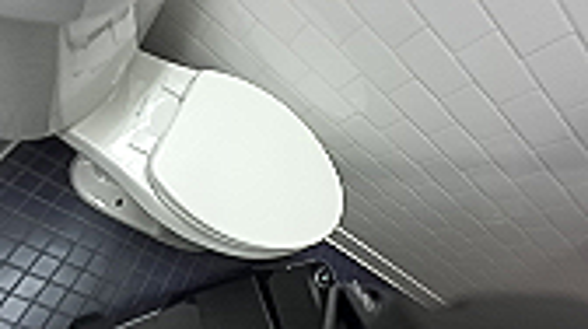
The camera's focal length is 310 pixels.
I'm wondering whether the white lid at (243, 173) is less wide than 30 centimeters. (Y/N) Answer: N
